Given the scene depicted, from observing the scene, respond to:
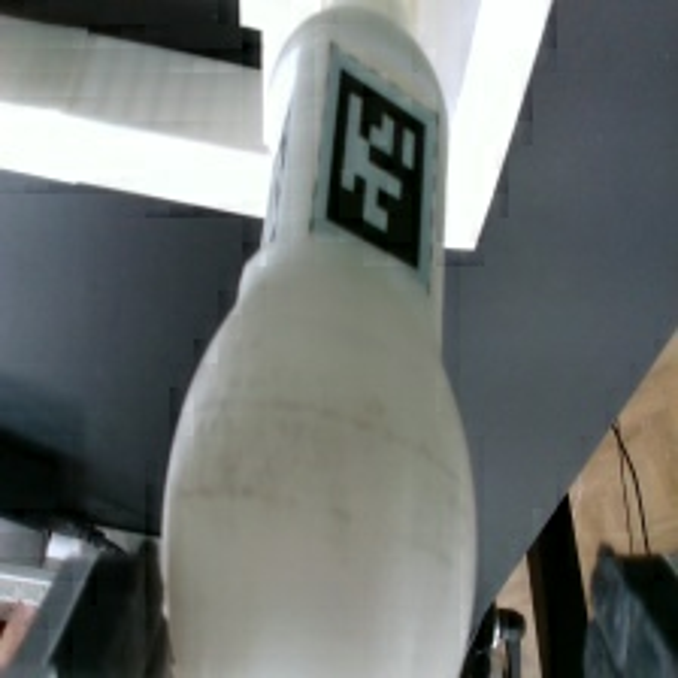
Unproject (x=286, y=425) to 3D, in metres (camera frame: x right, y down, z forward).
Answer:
(-0.010, 0.008, 0.078)

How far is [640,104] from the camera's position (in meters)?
0.21

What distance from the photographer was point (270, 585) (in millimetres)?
75

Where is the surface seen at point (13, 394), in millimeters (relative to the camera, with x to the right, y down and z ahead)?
(-229, 24, 333)

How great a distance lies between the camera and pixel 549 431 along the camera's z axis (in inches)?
13.33

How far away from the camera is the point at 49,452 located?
369mm

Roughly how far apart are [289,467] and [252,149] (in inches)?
5.00

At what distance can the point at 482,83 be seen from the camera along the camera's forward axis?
17.3cm

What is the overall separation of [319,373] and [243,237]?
0.603ft

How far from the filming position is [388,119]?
0.11m

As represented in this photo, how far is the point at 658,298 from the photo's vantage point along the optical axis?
271 mm

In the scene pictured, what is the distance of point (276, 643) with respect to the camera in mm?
74

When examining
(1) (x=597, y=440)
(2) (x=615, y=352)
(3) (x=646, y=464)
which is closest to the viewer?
(2) (x=615, y=352)

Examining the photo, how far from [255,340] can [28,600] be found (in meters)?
0.43

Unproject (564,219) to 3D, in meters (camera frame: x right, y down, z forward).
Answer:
(0.112, -0.033, 0.245)

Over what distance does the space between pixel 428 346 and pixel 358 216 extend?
2.2 centimetres

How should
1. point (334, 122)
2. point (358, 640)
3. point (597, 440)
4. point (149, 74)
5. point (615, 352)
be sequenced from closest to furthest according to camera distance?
point (358, 640) < point (334, 122) < point (149, 74) < point (615, 352) < point (597, 440)

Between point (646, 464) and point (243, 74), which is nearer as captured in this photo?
point (243, 74)

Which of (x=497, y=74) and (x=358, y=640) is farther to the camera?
(x=497, y=74)

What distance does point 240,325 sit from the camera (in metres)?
0.09

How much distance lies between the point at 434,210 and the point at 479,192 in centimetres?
9.5

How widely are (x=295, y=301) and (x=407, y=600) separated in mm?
35

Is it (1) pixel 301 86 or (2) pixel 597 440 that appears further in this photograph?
(2) pixel 597 440
